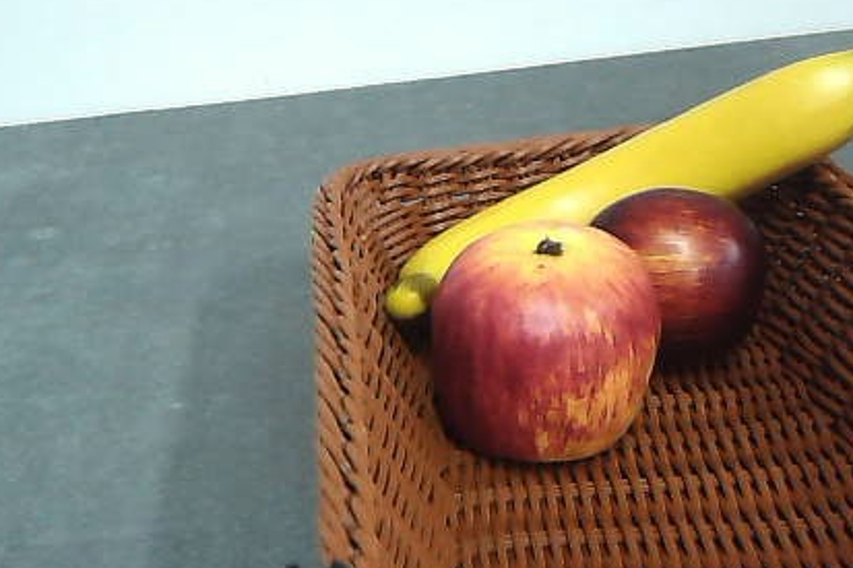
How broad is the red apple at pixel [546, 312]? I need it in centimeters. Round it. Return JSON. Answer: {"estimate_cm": 7}
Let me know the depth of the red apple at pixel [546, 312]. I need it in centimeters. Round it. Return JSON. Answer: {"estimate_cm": 27}
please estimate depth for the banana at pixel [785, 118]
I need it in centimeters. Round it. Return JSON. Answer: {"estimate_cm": 33}
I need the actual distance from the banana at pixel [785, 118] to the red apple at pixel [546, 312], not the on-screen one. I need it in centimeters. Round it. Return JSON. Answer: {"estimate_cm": 14}
